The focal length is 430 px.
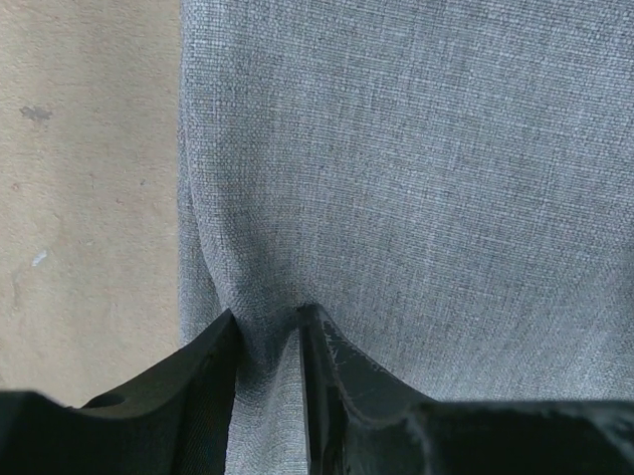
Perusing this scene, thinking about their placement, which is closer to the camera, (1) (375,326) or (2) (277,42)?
(2) (277,42)

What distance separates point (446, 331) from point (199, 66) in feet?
0.38

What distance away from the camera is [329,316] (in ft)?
0.48

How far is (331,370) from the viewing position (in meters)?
0.09

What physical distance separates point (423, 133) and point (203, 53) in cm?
6.9

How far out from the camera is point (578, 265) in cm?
13.6

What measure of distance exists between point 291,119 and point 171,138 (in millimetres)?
40

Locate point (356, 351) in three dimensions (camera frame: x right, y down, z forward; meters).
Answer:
(0.009, 0.027, 0.104)

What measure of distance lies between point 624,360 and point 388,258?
86 millimetres

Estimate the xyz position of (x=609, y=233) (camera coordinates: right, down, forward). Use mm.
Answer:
(88, -1, 132)

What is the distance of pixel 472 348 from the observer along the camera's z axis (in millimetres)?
148

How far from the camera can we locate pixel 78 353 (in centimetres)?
16.9

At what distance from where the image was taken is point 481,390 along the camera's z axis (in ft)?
0.50

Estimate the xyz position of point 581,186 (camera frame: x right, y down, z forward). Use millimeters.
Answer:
(77, -15, 129)

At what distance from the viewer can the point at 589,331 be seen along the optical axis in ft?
0.47

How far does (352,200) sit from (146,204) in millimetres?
70

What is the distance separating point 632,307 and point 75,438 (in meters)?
0.16

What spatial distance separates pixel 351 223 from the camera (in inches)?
5.49

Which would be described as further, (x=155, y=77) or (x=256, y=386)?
(x=256, y=386)

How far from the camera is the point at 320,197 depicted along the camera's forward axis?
0.14 m
